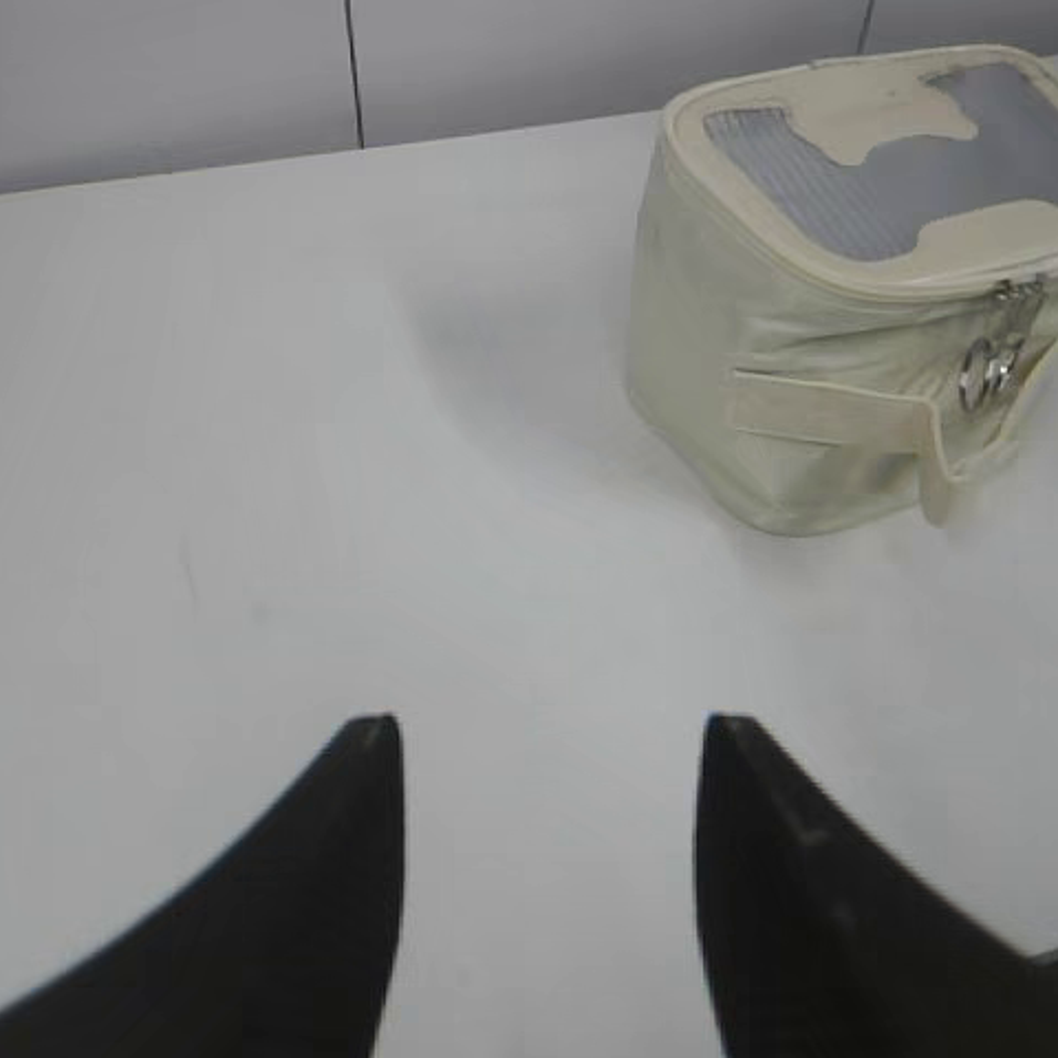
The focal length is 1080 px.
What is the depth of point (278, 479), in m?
0.45
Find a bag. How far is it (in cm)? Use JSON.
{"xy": [790, 378], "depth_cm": 36.8}
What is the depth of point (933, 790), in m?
0.36
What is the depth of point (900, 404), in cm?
36.8
